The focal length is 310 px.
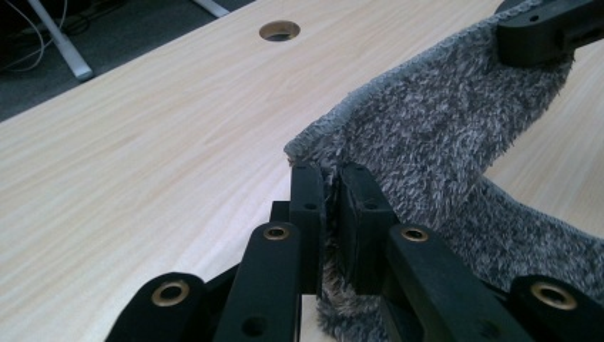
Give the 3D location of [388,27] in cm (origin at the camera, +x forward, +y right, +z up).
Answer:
(37.2, 10.4, 17.3)

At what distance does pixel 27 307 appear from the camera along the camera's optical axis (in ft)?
0.625

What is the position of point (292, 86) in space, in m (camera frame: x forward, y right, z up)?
(0.311, -0.009, 0.086)

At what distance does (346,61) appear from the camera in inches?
13.06

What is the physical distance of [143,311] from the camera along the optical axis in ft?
0.178

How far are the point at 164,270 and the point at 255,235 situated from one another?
0.161 meters

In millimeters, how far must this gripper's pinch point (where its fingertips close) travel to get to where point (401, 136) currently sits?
34

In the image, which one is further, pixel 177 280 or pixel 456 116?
pixel 456 116

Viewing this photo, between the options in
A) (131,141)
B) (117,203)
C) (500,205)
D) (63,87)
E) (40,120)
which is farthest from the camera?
(63,87)

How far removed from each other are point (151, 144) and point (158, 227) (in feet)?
0.280

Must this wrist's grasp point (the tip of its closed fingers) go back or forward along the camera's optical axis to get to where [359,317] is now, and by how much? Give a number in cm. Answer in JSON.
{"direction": "forward", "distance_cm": 6.1}

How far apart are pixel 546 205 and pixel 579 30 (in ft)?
0.528

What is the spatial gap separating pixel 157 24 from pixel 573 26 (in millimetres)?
2041

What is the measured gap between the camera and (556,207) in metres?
0.217

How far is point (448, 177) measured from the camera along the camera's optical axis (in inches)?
4.51

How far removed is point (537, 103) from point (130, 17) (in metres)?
2.187

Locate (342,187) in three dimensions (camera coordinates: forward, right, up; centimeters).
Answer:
(9.4, 1.2, -0.5)

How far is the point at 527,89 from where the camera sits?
13.1cm

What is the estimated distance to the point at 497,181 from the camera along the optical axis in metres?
0.232

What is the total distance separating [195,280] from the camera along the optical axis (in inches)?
2.42

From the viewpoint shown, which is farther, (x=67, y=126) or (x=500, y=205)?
(x=67, y=126)

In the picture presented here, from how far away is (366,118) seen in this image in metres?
0.110

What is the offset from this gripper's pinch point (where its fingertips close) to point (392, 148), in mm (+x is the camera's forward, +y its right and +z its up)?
(3, 24, 16)

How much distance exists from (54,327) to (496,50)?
0.888ft

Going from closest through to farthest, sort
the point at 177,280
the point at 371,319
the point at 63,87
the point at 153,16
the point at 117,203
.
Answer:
the point at 177,280, the point at 371,319, the point at 117,203, the point at 63,87, the point at 153,16

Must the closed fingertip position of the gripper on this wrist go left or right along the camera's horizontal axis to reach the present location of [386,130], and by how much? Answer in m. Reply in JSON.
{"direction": "right", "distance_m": 0.022}

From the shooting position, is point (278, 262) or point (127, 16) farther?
point (127, 16)
